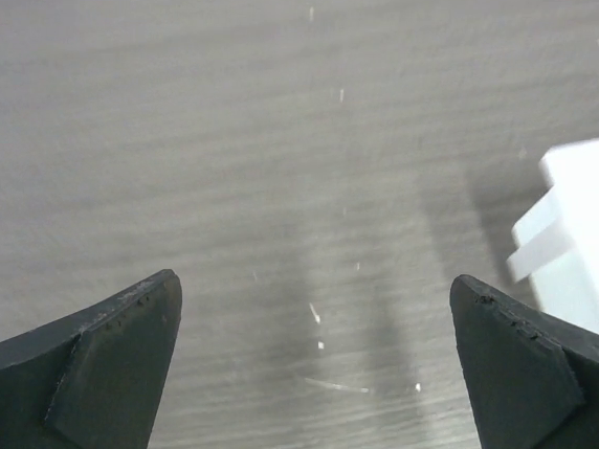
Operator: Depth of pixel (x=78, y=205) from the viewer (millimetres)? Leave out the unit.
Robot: 290
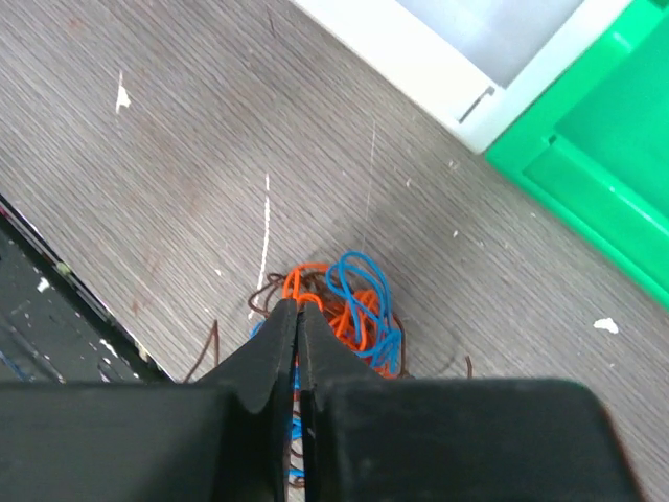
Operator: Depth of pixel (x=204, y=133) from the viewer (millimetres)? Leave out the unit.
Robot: 244
